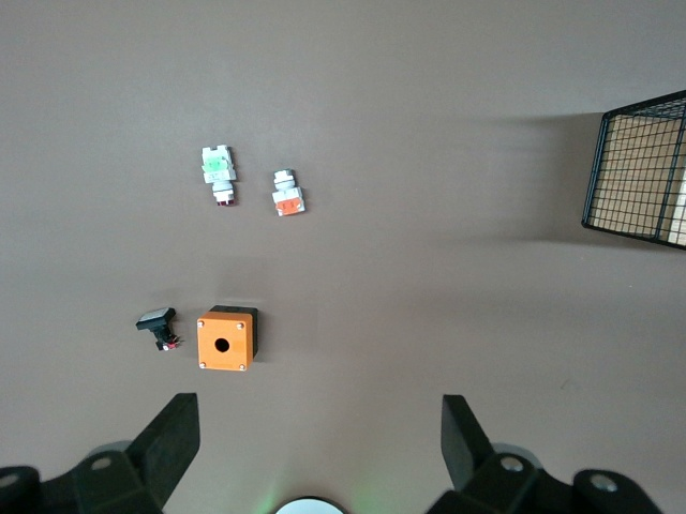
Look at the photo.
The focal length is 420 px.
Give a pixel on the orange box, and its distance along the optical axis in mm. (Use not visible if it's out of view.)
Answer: (223,356), 602 mm
